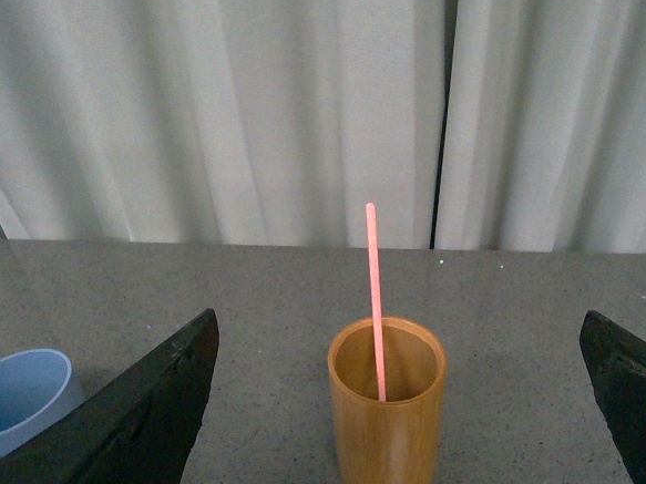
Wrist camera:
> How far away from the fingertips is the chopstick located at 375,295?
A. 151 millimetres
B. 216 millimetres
B. 216 millimetres
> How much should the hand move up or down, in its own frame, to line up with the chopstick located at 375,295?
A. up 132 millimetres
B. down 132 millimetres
B. down 132 millimetres
